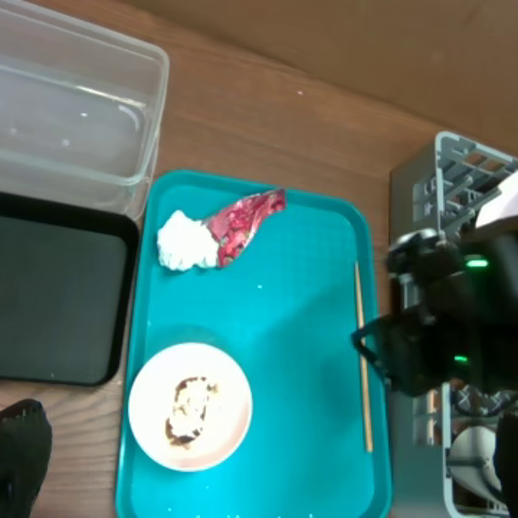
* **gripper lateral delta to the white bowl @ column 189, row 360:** Left: 9.0 centimetres.
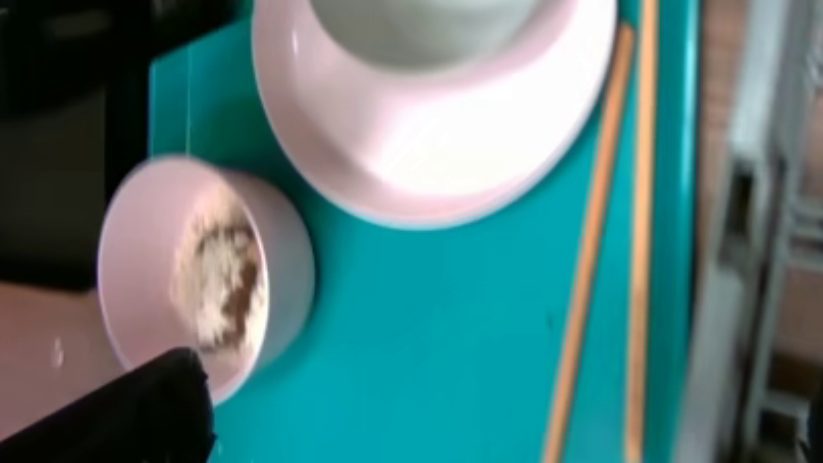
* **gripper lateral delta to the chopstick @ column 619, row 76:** Right: 4.5 centimetres.
